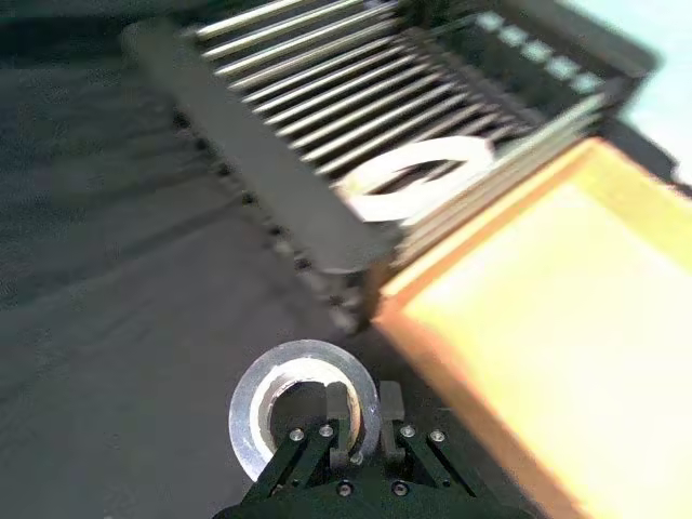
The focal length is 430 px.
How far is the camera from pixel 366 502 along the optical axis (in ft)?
0.370

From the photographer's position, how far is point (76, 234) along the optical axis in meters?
0.278

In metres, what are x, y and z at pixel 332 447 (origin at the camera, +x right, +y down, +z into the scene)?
(-0.006, 0.064, 0.151)

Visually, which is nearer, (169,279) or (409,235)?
(409,235)

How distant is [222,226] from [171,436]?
5.29 inches

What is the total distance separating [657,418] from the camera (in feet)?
0.769

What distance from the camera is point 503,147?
1.102 ft

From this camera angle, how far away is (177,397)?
0.228 meters

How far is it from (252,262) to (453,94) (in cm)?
22.8

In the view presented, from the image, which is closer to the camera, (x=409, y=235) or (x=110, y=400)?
(x=409, y=235)

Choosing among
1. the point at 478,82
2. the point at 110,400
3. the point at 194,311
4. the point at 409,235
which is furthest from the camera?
the point at 478,82

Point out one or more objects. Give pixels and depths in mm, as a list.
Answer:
- white tape (378,201): 242 mm
- silver tape (260,390): 182 mm

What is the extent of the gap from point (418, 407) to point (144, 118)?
301 millimetres

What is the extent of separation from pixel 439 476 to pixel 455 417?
3.81 inches

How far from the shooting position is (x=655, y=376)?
0.811 feet

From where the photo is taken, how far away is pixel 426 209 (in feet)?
0.677

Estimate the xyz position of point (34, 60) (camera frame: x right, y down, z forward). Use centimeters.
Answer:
(-27.5, -18.0, 36.8)

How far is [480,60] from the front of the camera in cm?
35.6
